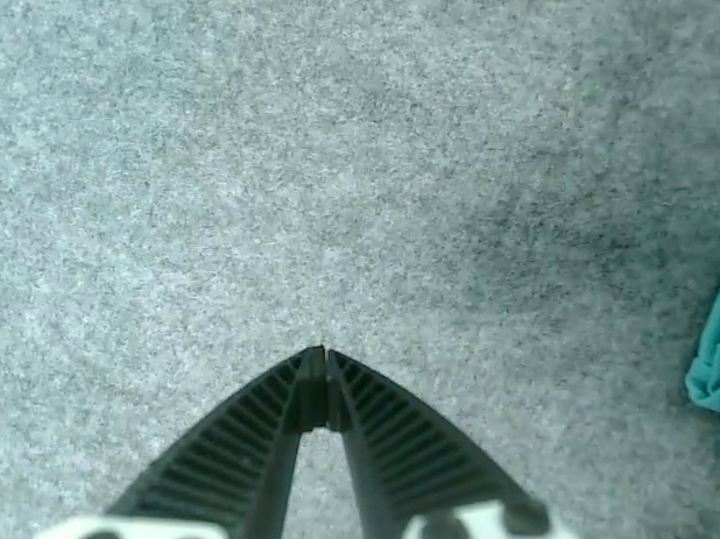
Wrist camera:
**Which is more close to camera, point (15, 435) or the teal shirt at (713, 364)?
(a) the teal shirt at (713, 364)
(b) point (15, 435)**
(a) the teal shirt at (713, 364)

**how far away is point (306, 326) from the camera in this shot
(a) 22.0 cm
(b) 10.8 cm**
(a) 22.0 cm

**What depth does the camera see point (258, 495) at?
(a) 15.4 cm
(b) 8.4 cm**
(b) 8.4 cm

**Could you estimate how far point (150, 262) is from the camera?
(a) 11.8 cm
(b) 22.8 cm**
(b) 22.8 cm

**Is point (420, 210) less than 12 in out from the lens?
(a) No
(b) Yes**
(b) Yes

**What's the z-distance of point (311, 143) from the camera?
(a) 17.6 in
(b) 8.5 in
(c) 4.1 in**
(b) 8.5 in

